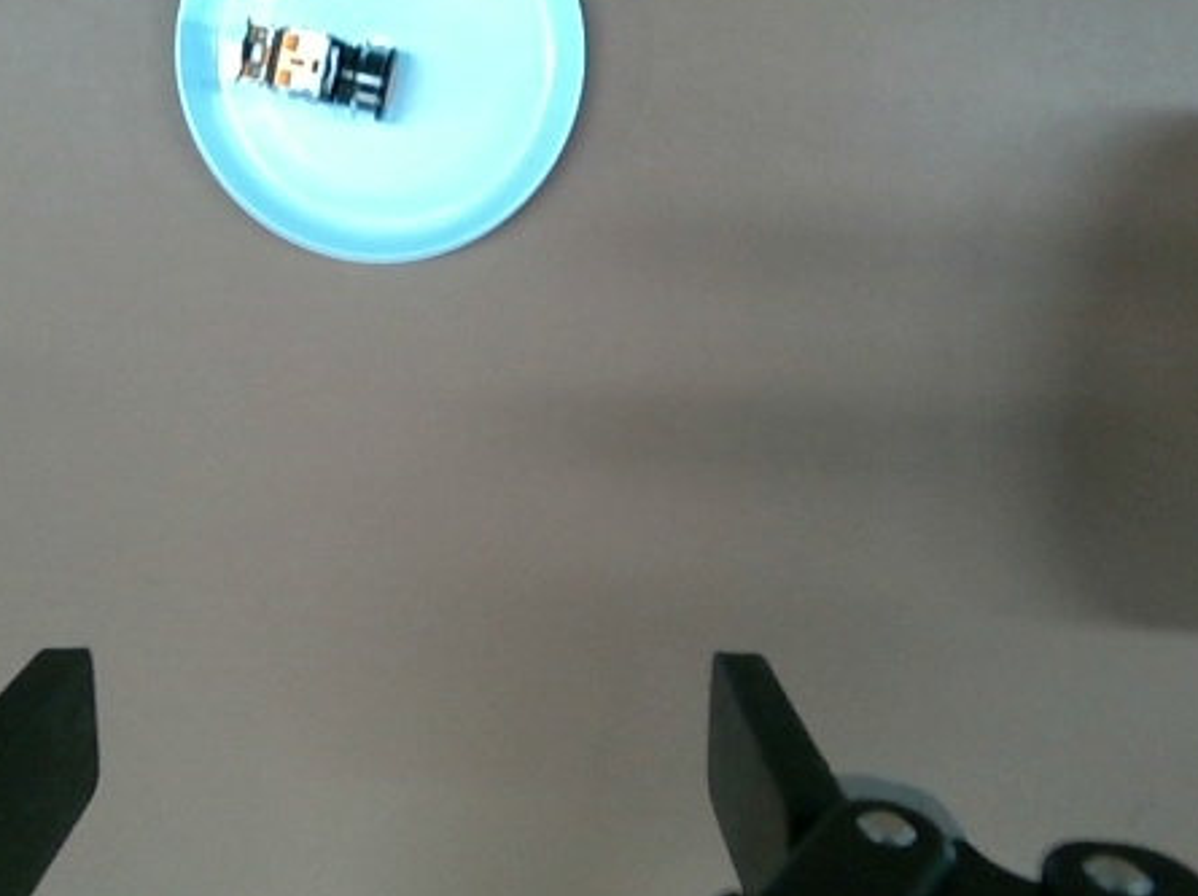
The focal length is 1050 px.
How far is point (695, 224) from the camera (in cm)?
49.5
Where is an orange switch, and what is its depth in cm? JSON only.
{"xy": [310, 71], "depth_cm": 45.2}
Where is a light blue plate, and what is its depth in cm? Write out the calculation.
Pixel: (424, 170)
Endpoints: (176, 51), (585, 51)
Span in pixels = 585 - 176 = 409 px
Real span ≈ 18.5 cm
Depth = focal length · real span / span in pixels = 1050 · 18.5 / 409 = 47.5 cm
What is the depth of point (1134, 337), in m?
0.499
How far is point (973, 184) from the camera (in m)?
0.489
